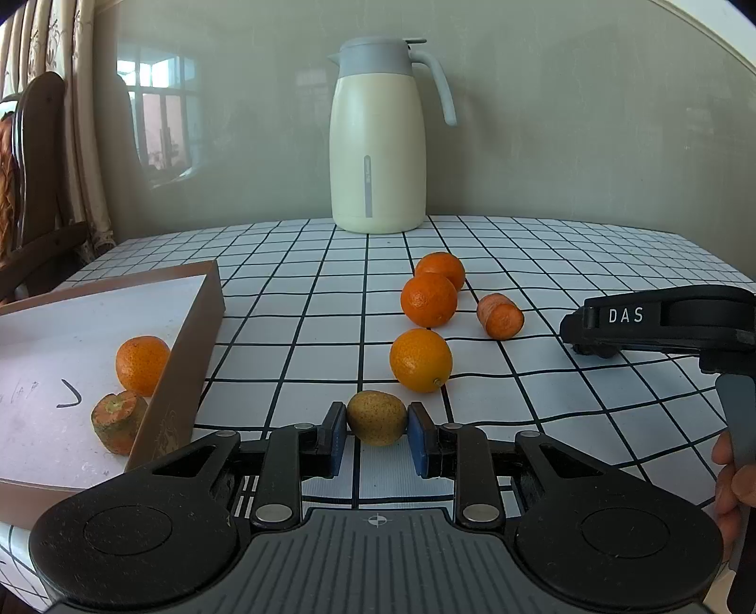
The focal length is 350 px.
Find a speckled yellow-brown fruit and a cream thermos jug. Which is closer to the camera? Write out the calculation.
Speckled yellow-brown fruit: at (376, 416), depth ~ 14.0 cm
Cream thermos jug: at (376, 146), depth ~ 39.8 cm
Comparison: 14.0 < 39.8
Answer: speckled yellow-brown fruit
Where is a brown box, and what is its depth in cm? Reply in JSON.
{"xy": [169, 418], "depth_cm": 13.7}
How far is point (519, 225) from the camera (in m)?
0.509
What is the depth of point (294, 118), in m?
0.496
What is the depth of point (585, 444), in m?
0.152
